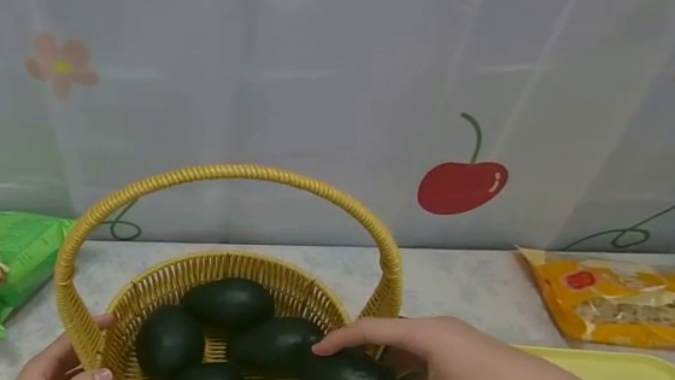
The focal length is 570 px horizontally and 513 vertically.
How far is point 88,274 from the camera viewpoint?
610 millimetres

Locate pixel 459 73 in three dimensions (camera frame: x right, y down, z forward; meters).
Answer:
(0.106, -0.115, 0.598)

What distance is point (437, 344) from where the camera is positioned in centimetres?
36.1

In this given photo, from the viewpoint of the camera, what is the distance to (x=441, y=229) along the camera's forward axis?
731mm

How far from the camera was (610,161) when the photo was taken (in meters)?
0.71

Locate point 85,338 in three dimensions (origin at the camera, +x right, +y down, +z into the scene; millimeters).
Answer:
(-194, 127, 410)

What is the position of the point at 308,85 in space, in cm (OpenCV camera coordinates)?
(-3.0, -10.8, 57.7)

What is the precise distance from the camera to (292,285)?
0.56m

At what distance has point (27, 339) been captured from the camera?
52.0cm

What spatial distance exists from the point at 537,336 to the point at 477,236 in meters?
0.16

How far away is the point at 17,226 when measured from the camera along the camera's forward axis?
0.56 meters

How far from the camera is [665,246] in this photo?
2.631 ft

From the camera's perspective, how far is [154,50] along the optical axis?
532 mm

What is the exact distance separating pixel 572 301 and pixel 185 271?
1.277ft
